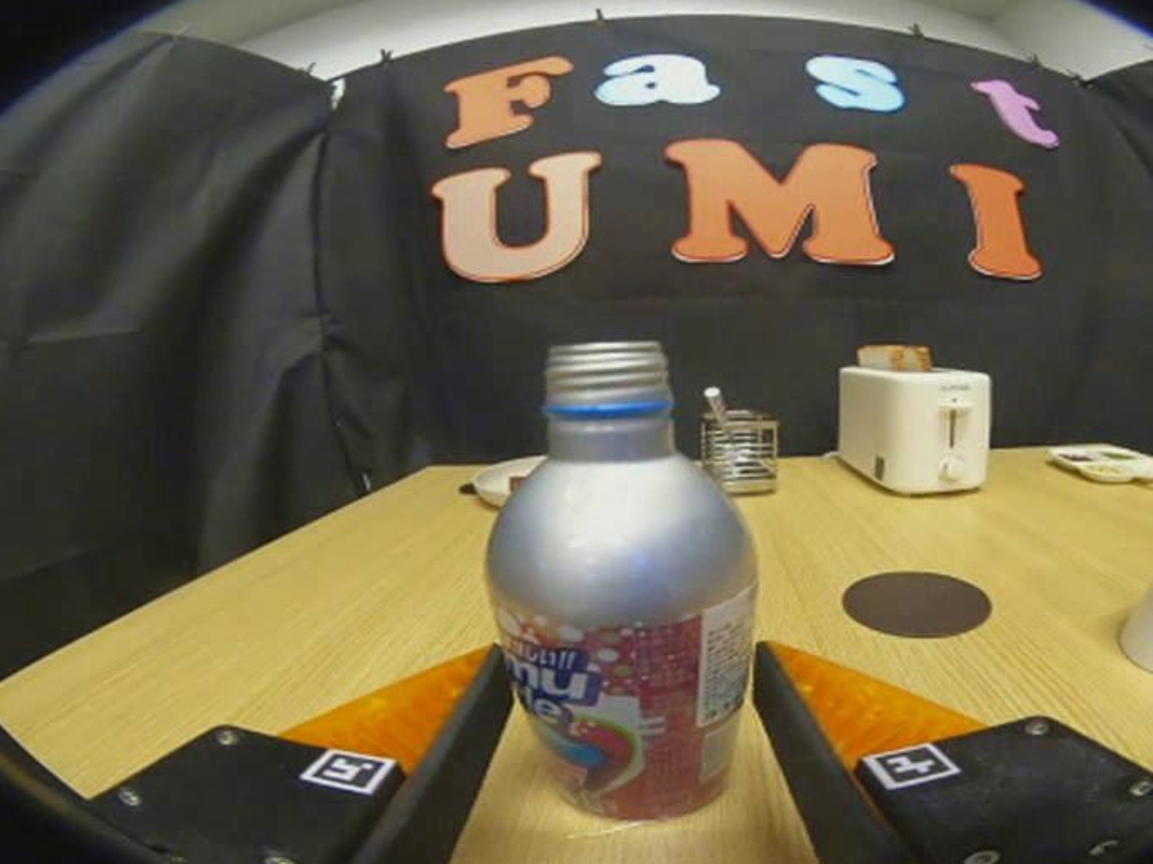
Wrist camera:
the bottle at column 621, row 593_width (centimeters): 7
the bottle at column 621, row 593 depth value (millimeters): 118
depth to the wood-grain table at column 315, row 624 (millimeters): 321
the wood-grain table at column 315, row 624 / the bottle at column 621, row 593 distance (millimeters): 303
